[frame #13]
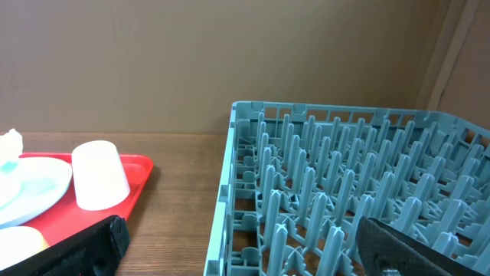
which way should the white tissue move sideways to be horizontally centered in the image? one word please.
right
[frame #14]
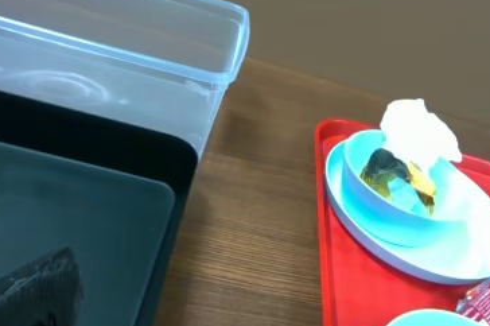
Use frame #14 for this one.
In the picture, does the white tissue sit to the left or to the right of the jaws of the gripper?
right
